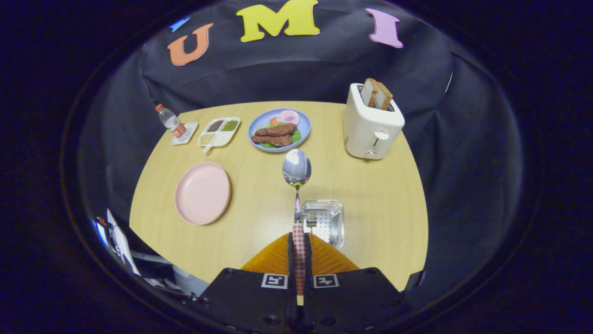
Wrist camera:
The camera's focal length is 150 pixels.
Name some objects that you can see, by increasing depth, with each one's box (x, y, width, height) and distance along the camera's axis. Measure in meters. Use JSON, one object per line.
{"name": "bread slice", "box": [374, 82, 19, 28], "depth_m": 0.294}
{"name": "white toaster", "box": [344, 83, 60, 77], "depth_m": 0.304}
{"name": "bread slice", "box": [360, 78, 19, 29], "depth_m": 0.313}
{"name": "pink plate", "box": [175, 162, 55, 63], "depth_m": 0.366}
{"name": "brown grilled meat", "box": [252, 135, 40, 12], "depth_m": 0.419}
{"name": "brown grilled meat", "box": [255, 123, 42, 13], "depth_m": 0.434}
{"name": "blue plate", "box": [247, 108, 64, 45], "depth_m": 0.471}
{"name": "white divided sauce dish", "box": [197, 117, 43, 35], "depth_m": 0.474}

